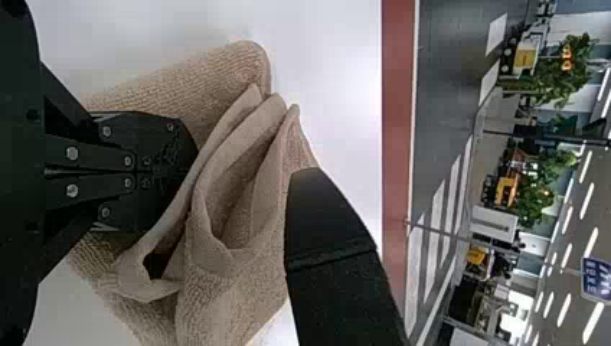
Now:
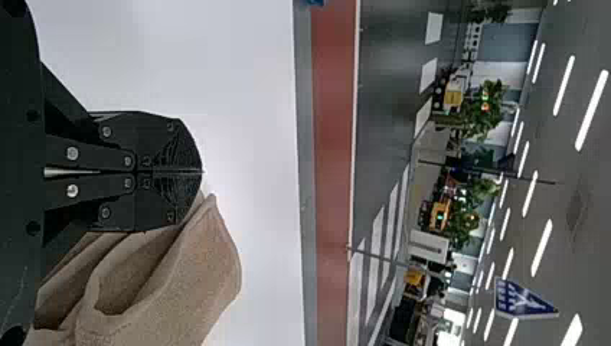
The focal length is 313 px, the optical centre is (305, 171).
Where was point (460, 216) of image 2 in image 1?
[530, 193]
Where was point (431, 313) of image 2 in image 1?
[495, 294]
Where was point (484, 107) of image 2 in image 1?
[566, 66]
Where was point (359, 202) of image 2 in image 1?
[419, 175]
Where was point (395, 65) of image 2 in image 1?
[459, 23]
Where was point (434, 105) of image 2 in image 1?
[502, 69]
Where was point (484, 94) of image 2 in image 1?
[566, 52]
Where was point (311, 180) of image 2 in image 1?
hidden
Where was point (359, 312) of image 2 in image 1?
[418, 289]
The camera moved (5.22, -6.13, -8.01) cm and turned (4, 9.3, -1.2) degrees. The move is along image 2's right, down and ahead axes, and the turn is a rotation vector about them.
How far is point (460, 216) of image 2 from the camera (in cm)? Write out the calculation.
In image 1: (530, 193)
Lens distortion: small
Without the rotation = (530, 193) rotated by (-4, -9.3, 1.2) degrees = (461, 216)
Shift in x = 461 - 460 = 1 px, too small to triangulate
Depth by eye: about 992.0 cm
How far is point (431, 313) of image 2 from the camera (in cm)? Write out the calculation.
In image 1: (495, 294)
Lens distortion: small
Without the rotation = (495, 294) rotated by (-4, -9.3, 1.2) degrees = (433, 312)
Shift in x = 433 - 431 = 2 px, too small to triangulate
Depth by eye: about 912.2 cm
